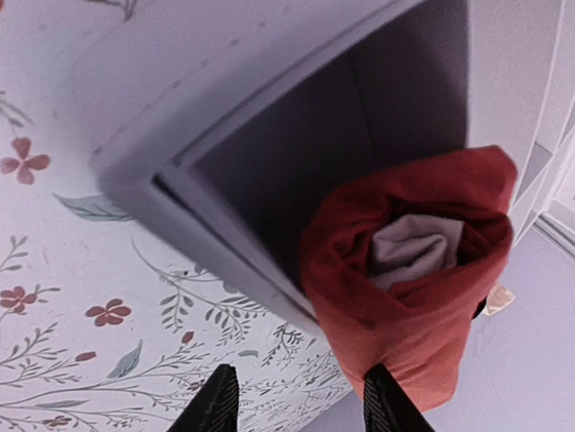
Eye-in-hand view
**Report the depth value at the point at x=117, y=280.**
4.3 inches

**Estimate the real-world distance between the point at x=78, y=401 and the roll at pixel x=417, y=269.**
6.6 inches

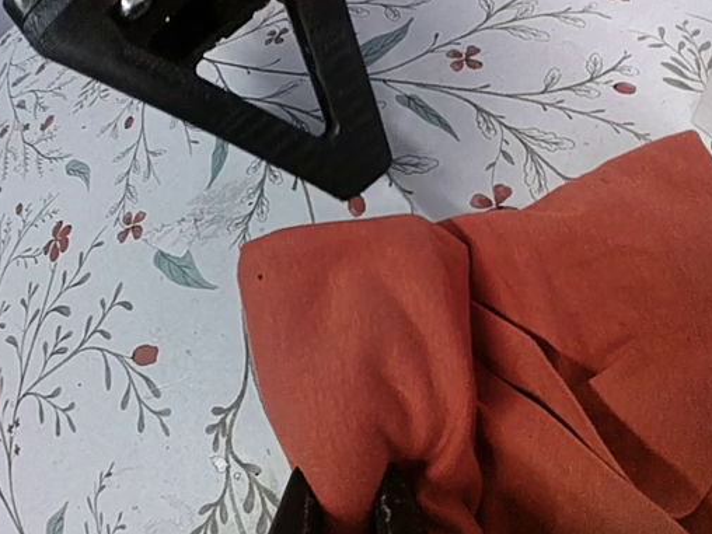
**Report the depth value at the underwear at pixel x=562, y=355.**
4.0 inches

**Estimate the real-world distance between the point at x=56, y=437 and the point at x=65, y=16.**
5.6 inches

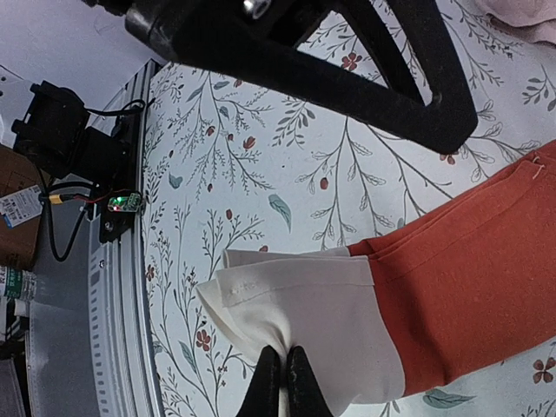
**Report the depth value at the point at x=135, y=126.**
14.3 inches

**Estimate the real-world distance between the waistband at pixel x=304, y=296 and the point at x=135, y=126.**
14.2 inches

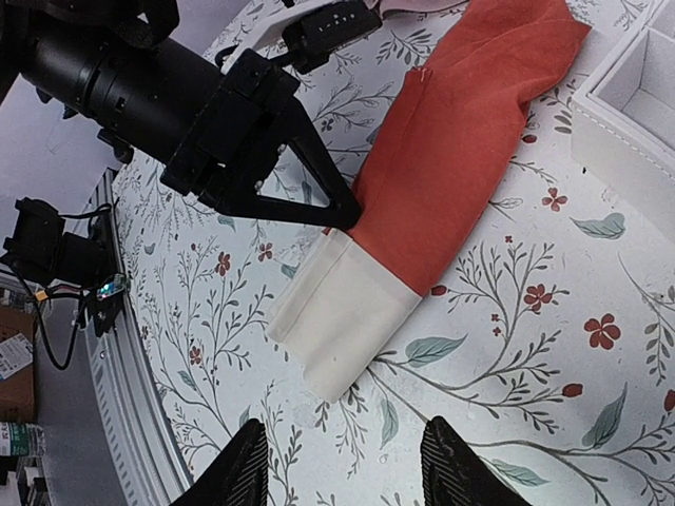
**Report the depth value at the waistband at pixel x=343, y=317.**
7.5 inches

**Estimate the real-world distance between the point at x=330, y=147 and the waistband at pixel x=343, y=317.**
4.8 inches

